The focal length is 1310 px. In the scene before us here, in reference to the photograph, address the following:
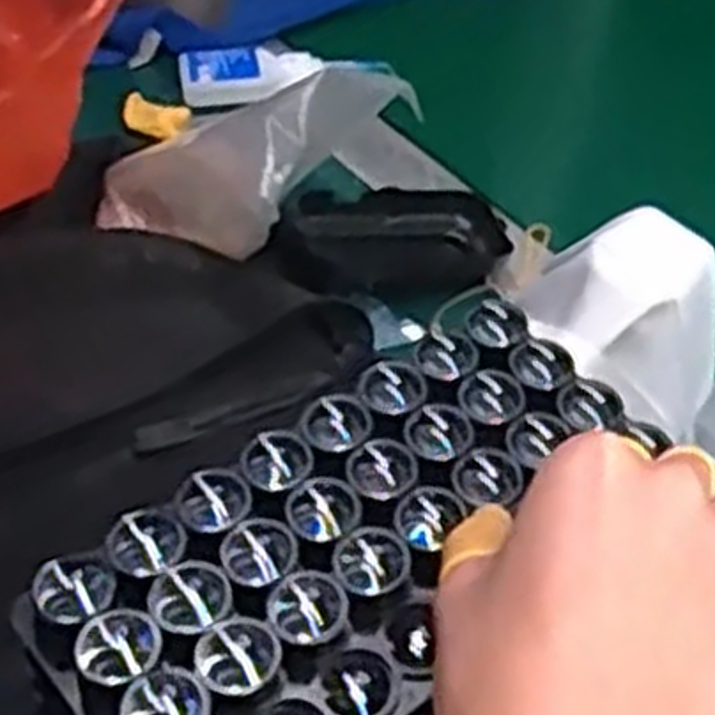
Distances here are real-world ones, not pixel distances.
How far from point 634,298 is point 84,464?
0.781 feet

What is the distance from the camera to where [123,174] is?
2.200 ft

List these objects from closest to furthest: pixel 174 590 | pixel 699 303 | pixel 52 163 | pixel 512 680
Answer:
1. pixel 512 680
2. pixel 174 590
3. pixel 699 303
4. pixel 52 163

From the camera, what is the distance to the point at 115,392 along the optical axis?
1.924ft

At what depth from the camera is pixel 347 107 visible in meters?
0.603

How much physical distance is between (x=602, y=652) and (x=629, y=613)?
1.2 centimetres

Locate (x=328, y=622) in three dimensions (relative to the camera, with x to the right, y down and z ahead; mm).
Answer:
(-8, 76, 393)

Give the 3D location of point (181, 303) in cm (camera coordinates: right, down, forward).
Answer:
(-7.9, -2.5, 61.2)

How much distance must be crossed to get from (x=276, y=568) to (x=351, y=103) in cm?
26.8

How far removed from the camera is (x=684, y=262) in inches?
20.62

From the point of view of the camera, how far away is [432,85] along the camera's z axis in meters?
0.970

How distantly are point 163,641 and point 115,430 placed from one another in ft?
0.665

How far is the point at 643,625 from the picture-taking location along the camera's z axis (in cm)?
30.6

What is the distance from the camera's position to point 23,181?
0.657 metres

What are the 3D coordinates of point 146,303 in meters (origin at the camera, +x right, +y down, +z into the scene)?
(-0.095, -0.025, 0.612)

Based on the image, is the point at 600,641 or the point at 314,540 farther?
the point at 314,540

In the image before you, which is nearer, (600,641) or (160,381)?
(600,641)

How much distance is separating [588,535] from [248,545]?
12.4 cm

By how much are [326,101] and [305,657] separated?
286 mm

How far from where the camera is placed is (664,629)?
0.307 meters

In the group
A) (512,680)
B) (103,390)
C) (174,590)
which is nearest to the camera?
(512,680)

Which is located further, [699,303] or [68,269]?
[68,269]

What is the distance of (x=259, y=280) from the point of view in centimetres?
62.4
